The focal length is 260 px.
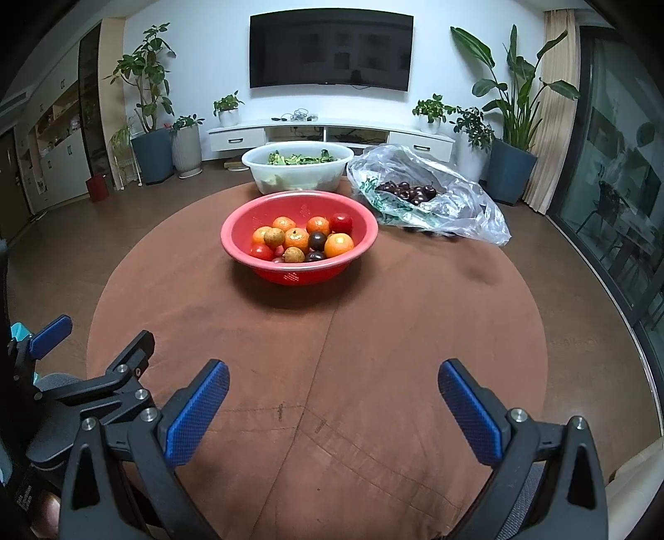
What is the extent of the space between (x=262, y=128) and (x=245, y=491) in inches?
84.16

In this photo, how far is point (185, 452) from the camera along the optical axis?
2.50 inches

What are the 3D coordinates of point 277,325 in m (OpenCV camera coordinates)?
(-0.057, 0.039, 0.258)

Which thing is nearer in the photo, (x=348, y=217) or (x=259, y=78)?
(x=348, y=217)

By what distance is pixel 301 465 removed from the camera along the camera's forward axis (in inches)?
6.28

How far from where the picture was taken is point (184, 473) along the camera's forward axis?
0.453ft

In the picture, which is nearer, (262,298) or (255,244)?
(262,298)

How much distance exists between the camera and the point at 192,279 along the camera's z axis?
304mm

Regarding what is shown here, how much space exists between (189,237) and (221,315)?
8.00 inches

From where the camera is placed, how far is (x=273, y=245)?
12.29 inches

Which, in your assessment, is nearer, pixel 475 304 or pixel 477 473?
pixel 477 473

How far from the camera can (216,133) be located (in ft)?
5.48

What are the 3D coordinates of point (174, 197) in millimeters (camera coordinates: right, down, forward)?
(-1249, -711, 1625)

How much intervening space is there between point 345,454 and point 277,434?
56 mm

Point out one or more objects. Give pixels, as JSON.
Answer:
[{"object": "red perforated plastic basket", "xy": [239, 245]}]

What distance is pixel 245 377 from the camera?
0.21 metres

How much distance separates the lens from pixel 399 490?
0.14 metres

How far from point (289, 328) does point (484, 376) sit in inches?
8.27
